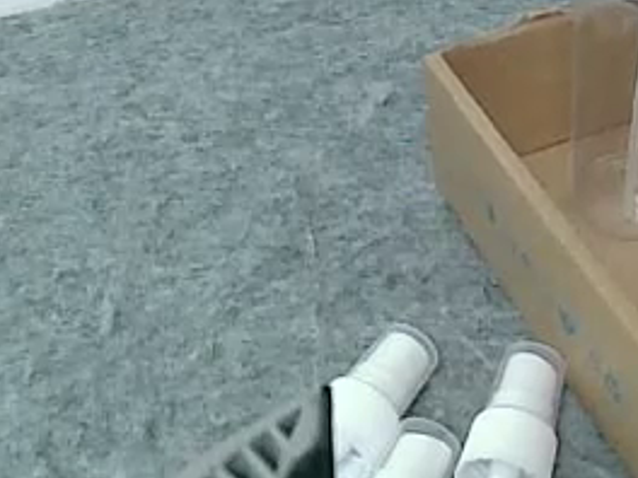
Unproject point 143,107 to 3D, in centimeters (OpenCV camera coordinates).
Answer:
(-7.4, -5.6, 47.8)

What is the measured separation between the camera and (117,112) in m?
0.48

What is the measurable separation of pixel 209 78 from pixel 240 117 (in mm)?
34

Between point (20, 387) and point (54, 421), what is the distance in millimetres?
21

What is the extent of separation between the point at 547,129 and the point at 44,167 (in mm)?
200

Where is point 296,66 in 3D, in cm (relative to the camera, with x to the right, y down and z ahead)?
(-1.0, -7.7, 48.7)

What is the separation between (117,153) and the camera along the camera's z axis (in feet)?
1.49

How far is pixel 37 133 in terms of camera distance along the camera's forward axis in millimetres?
469

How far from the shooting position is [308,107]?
464 mm

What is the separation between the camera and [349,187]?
42.1 cm

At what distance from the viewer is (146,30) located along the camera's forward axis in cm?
52.0

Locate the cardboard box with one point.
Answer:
(573, 302)

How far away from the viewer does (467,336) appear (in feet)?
1.12

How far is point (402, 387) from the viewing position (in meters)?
0.31
